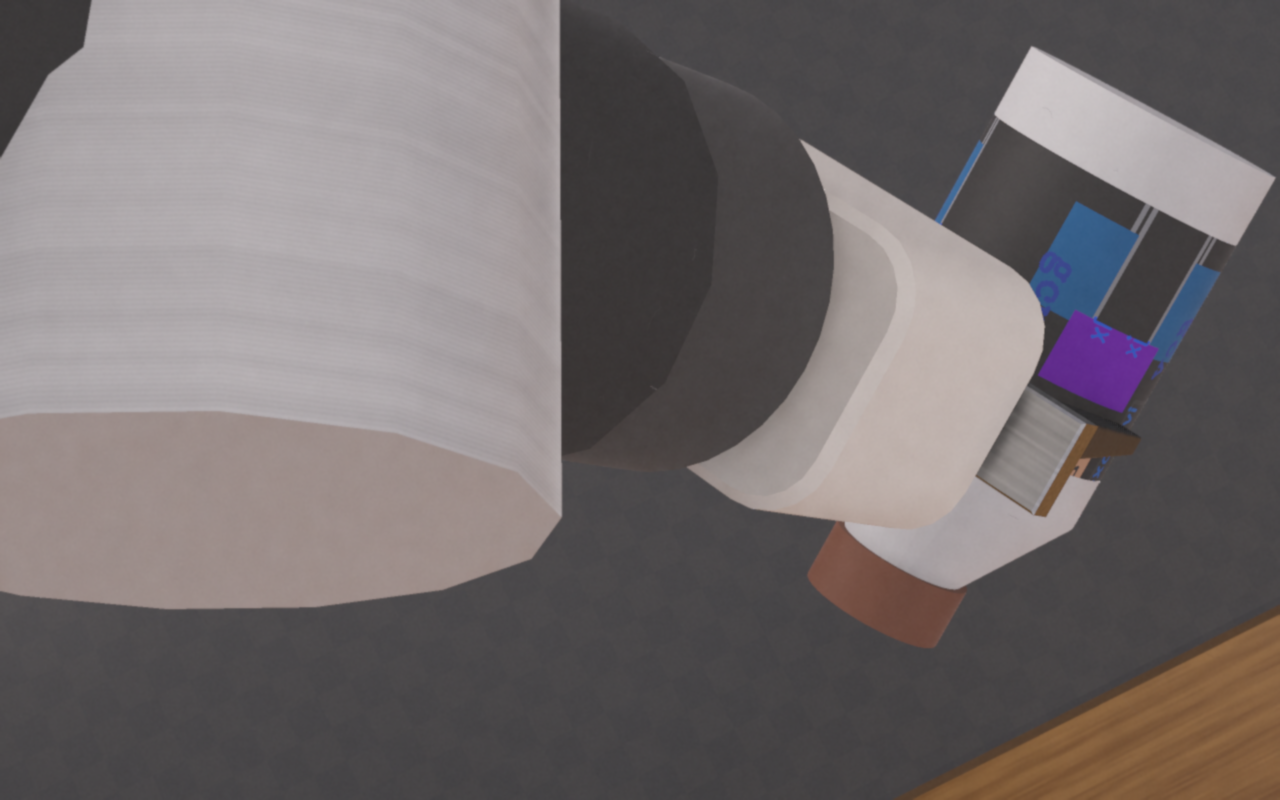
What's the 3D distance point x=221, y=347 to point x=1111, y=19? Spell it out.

sixty-three centimetres

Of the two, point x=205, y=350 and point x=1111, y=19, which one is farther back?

point x=1111, y=19

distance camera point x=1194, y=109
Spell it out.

eighty-eight centimetres

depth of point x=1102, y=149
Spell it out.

fifty-two centimetres

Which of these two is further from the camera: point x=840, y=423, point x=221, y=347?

point x=840, y=423

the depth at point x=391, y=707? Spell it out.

eighty-two centimetres

